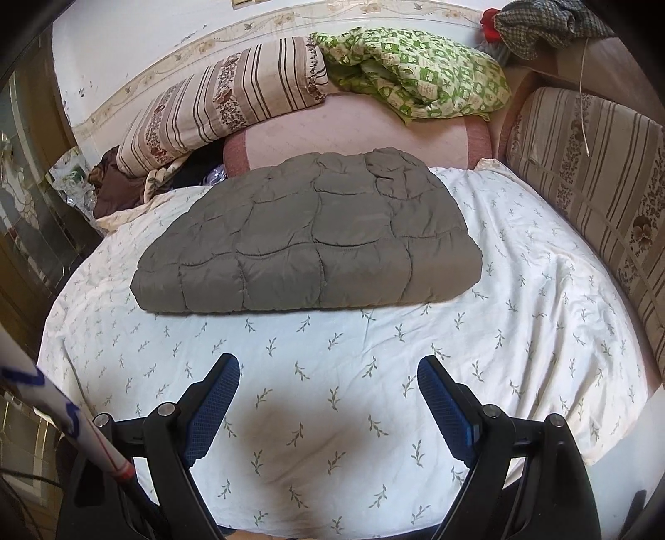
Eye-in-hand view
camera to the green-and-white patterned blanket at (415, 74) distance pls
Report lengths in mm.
398 mm

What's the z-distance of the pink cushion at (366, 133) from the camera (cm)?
57.8 cm

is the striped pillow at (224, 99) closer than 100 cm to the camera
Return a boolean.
true

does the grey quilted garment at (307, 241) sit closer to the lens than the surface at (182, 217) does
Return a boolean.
true

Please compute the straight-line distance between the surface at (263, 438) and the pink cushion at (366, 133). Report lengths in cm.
67.9 cm

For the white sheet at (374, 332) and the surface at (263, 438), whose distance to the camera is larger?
the white sheet at (374, 332)

